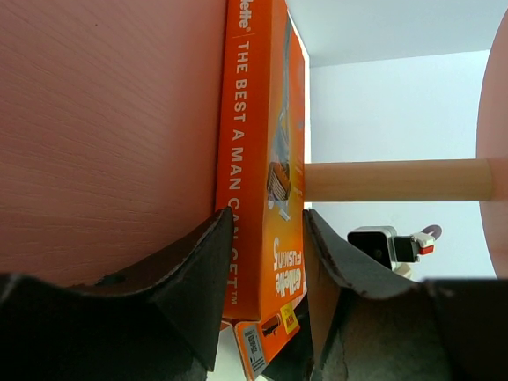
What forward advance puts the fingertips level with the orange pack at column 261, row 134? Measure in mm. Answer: 35 millimeters.
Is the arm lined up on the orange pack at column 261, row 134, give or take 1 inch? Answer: Yes.
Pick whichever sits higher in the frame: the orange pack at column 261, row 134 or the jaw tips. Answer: The orange pack at column 261, row 134.
